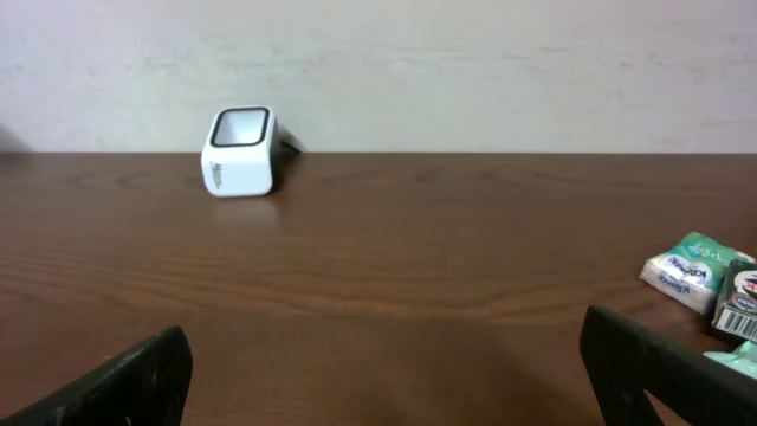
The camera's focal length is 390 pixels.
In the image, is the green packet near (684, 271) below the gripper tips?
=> no
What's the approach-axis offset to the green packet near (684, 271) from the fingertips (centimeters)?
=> approx. 19.7 centimetres
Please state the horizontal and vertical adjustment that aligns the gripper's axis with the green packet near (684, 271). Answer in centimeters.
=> right by 25.6 centimetres and down by 10.5 centimetres
